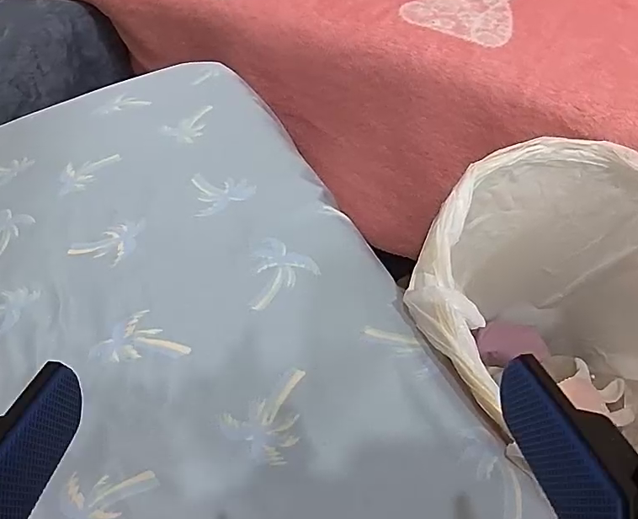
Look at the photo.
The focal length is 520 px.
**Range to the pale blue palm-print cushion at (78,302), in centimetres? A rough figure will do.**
roughly 30 centimetres

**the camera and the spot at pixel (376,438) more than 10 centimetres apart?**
yes

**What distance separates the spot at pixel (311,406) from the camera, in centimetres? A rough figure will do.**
roughly 25 centimetres

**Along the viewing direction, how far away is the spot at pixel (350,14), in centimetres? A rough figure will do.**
roughly 44 centimetres

